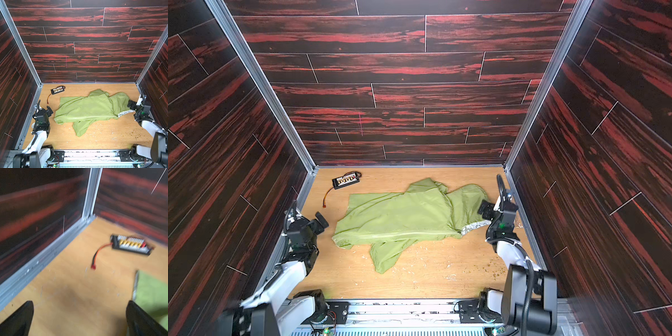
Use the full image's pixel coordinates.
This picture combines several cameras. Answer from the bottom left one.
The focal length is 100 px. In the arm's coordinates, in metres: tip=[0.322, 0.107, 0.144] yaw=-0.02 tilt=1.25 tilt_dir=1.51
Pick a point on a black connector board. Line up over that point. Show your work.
Black connector board: pixel (130, 243)
Spot straight below the gripper: (68, 331)
Error right in the image ≈ 0.210 m
Error up in the image ≈ 0.241 m
Image right, in the arm's axes = (cos(yaw), sin(yaw)) = (cos(-0.02), sin(-0.02)) = (1.000, -0.020)
Image up, in the arm's axes = (-sin(yaw), cos(yaw)) = (0.020, 1.000)
Move = error right × image right + error up × image up = 0.210 × (1.000, -0.020) + 0.241 × (0.020, 1.000) = (0.215, 0.237) m
Target = tip + move = (0.322, 0.107) + (0.215, 0.237) = (0.537, 0.344) m
Distance to move = √(0.215² + 0.237²) = 0.320 m
Lined up to begin with (within 0.02 m)? 0.320 ≥ 0.02, so no
